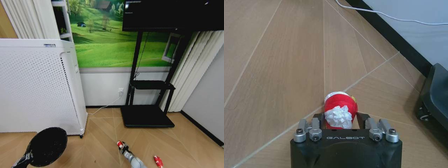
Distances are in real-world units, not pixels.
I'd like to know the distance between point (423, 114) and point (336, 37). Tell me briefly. They're about 343 millimeters apart.
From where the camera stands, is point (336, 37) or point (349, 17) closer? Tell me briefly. That would be point (336, 37).
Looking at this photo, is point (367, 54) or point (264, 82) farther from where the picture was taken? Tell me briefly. That's point (367, 54).
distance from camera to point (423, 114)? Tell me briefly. Approximately 384 millimeters.
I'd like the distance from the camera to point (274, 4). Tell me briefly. Estimated at 370 millimeters.
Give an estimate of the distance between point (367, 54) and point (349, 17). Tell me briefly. Somewhere around 255 millimeters.
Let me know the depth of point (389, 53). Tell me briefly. Its depth is about 629 millimeters.
